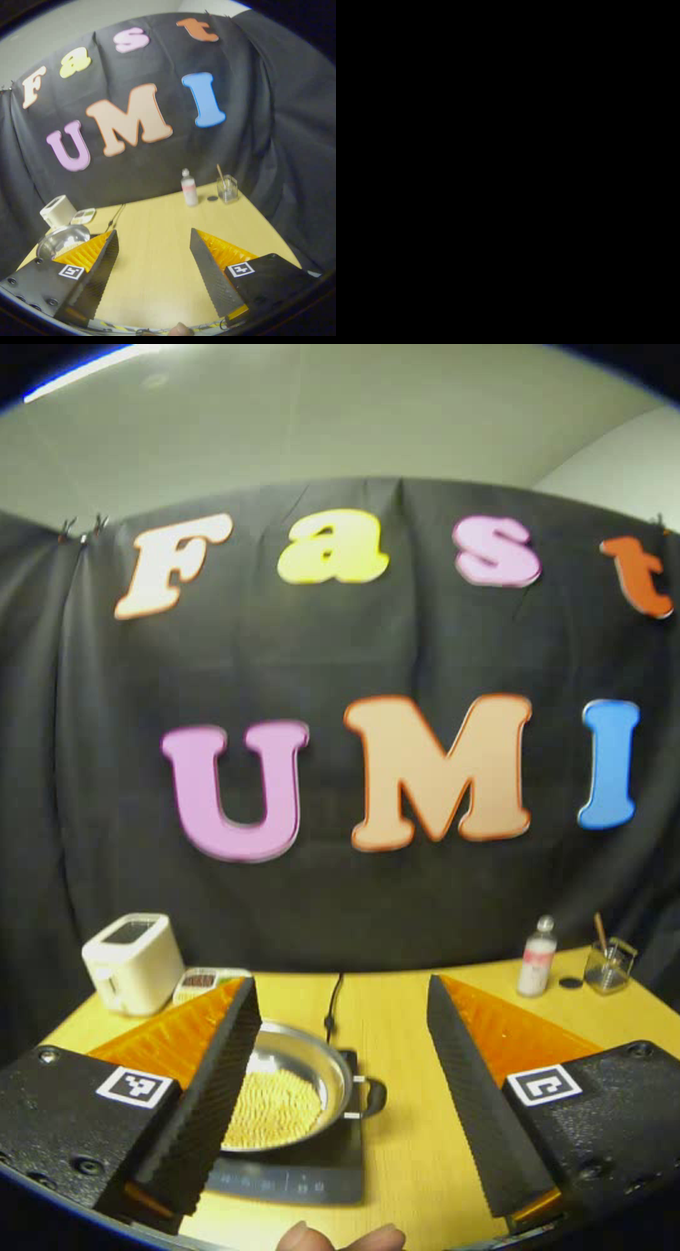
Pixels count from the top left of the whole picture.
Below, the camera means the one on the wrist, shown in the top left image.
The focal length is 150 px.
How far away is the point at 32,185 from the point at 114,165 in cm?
61.6

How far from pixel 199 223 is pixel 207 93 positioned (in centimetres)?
69.2

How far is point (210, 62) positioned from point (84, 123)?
0.790 meters

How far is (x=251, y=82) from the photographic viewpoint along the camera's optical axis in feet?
2.029

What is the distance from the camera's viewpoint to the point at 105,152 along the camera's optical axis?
74.0 centimetres

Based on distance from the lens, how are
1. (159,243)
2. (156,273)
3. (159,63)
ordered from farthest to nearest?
1. (159,63)
2. (159,243)
3. (156,273)

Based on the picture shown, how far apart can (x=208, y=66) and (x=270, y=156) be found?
69.5 cm

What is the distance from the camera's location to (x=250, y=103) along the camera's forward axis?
0.671 metres

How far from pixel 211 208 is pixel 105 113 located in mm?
714

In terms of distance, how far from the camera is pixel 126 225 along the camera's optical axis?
578 mm

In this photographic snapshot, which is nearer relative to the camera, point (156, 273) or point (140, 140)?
point (156, 273)

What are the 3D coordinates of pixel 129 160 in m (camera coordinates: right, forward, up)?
(-0.204, 0.768, 0.044)

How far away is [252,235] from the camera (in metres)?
0.371

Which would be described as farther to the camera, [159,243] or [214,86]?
[214,86]

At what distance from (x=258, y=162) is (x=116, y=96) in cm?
92.1

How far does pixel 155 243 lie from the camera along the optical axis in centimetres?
44.4

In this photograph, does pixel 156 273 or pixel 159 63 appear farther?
pixel 159 63

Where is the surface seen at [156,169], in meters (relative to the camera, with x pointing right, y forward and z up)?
(-0.060, 0.794, -0.007)

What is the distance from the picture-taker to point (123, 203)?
84.6 cm

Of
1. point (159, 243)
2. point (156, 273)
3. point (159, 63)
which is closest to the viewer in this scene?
point (156, 273)

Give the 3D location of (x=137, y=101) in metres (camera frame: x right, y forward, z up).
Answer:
(-0.141, 0.665, 0.378)

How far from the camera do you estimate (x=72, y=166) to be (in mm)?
743

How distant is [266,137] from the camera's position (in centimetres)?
73.2
